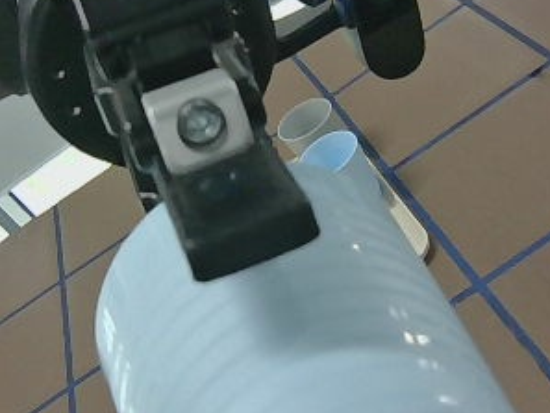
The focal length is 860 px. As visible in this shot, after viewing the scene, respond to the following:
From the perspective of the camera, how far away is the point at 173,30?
0.523 ft

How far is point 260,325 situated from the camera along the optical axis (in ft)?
0.51

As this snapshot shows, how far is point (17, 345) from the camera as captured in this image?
1228 millimetres

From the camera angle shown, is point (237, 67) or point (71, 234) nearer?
point (237, 67)

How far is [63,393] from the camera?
1.09 meters

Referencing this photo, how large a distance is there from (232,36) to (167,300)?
2.18 inches

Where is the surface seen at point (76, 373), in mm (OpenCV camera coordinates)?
(-252, 212, 1103)

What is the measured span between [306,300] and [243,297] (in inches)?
0.48

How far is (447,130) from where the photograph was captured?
3.423 ft

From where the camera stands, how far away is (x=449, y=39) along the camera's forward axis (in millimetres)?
1180

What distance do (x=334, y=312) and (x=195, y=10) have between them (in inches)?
2.40

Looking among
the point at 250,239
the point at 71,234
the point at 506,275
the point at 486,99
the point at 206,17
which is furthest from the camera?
the point at 71,234

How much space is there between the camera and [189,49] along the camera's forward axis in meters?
0.16

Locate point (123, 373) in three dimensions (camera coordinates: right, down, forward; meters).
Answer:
(-0.032, 0.036, 0.185)

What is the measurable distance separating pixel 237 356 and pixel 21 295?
4.031 ft

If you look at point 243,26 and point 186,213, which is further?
point 243,26

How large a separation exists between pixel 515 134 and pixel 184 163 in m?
0.87

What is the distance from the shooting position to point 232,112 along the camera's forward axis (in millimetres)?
157

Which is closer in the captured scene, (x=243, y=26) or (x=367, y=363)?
(x=367, y=363)

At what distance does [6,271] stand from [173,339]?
1308mm

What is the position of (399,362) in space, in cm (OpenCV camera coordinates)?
(2.2, 2.7, 15.2)

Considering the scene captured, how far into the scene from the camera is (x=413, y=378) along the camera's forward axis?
150mm

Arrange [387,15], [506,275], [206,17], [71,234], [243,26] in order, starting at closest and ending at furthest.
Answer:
[206,17] < [243,26] < [387,15] < [506,275] < [71,234]
